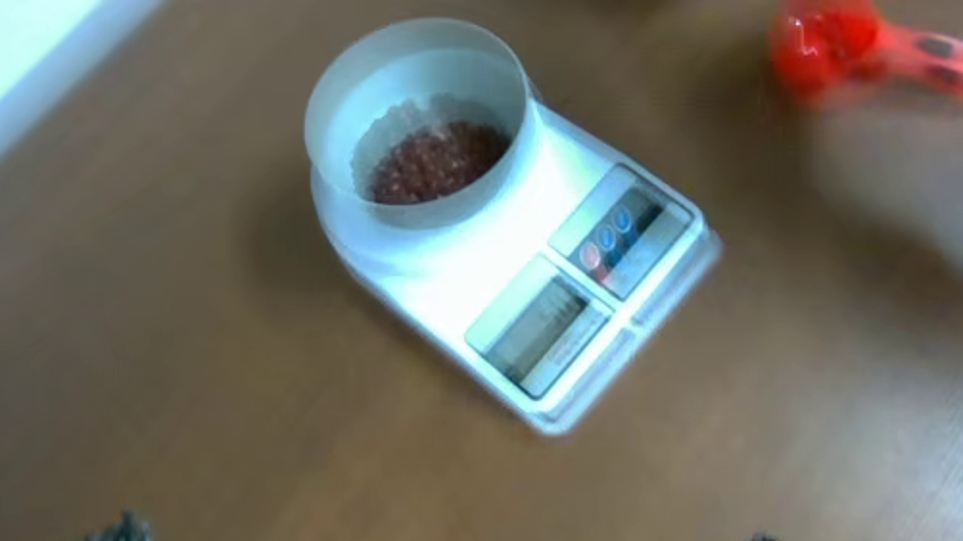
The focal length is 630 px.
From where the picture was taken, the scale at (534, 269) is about 35.3 centimetres away.
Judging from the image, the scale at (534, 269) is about 23.1 centimetres long.
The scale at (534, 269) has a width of 15.7 centimetres.
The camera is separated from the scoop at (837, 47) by 37.1 centimetres.
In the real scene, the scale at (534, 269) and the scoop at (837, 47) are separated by 23.1 centimetres, point to point.
